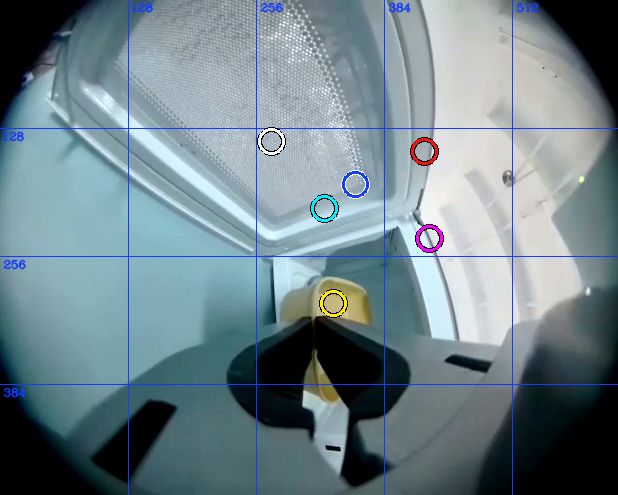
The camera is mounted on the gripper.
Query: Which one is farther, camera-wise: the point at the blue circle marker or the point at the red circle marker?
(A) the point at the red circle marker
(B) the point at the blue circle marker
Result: (B) the point at the blue circle marker
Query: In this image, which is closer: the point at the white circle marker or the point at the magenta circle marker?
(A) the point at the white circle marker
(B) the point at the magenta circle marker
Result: (A) the point at the white circle marker
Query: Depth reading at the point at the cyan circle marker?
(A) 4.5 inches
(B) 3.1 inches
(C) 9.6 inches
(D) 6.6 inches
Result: (D) 6.6 inches
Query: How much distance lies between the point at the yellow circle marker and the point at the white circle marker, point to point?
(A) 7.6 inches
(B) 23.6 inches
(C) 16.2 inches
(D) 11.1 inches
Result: (A) 7.6 inches
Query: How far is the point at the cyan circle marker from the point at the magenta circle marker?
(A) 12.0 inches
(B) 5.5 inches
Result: (B) 5.5 inches
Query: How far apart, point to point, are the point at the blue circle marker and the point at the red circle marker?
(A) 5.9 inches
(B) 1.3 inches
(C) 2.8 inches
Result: (C) 2.8 inches
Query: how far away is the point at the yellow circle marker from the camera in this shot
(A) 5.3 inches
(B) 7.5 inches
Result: (B) 7.5 inches
